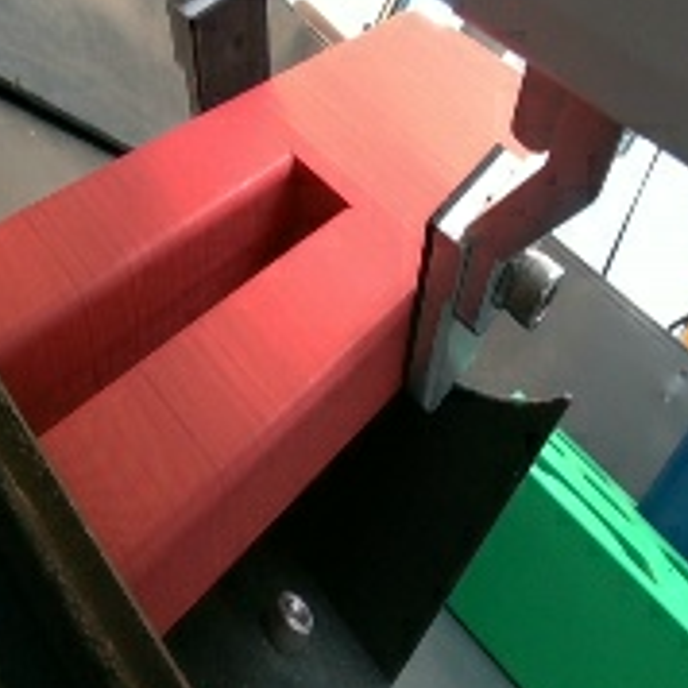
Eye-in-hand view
the surface at (666,75) depth (from camera) (centimeters) = 6.4
distance between the surface at (67,210) and the surface at (504,71) (centimeters) = 12.3
viewer distance to the surface at (67,210) (centimeters) = 11.6
the surface at (504,71) depth from viewpoint (centimeters) = 17.7
the surface at (612,415) or the surface at (13,628) nearer camera = surface at (13,628)
the surface at (48,651) depth estimate (centimeters) = 9.9
the surface at (13,628) ↔ the surface at (543,179) distance (centimeters) = 10.5
